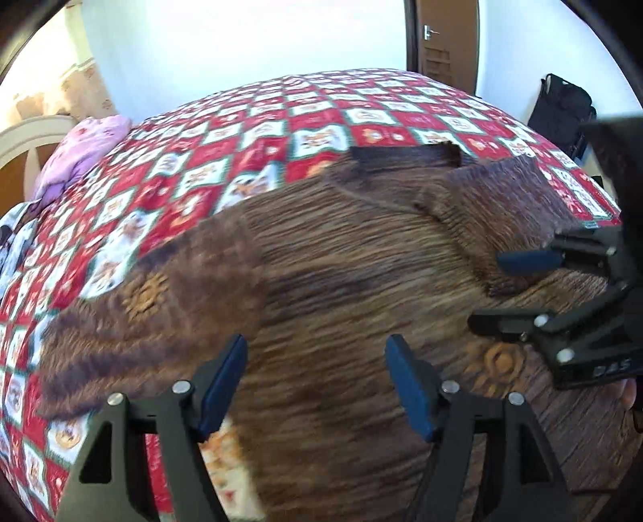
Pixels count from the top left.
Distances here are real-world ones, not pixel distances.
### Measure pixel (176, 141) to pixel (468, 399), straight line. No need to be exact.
65 cm

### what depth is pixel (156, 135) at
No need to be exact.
57 cm

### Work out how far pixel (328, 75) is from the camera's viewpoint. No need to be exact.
79 cm

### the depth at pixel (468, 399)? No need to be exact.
6 cm

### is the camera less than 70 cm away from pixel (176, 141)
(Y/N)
Y

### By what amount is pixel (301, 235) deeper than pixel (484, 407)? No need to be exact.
12 cm

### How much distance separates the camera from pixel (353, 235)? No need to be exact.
18 cm

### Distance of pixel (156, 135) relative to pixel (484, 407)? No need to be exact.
90 cm

